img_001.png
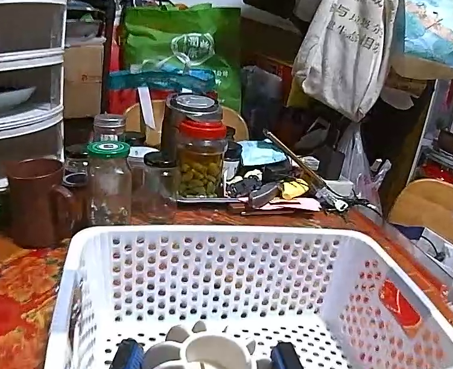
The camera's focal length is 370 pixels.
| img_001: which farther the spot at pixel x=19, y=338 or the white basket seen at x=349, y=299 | the white basket seen at x=349, y=299 |
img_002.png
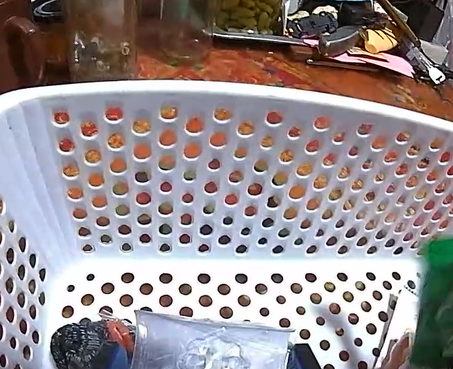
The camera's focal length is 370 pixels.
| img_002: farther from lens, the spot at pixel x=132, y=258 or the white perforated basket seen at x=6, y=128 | the spot at pixel x=132, y=258 |
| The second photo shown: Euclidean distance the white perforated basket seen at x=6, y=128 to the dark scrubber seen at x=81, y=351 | 102 mm |
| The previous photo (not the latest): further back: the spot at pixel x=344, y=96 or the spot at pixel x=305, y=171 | the spot at pixel x=344, y=96 |
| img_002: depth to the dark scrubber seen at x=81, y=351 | 142 mm |
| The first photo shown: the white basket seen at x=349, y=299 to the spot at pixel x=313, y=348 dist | 70 mm |
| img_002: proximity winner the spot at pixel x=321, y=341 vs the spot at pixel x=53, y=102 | the spot at pixel x=53, y=102 |
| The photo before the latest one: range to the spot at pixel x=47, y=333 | 341 mm |
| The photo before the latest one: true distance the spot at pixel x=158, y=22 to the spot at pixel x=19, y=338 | 1002 mm |
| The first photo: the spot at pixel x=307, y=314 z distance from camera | 412 mm |
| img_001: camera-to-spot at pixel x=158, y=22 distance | 1072 mm |
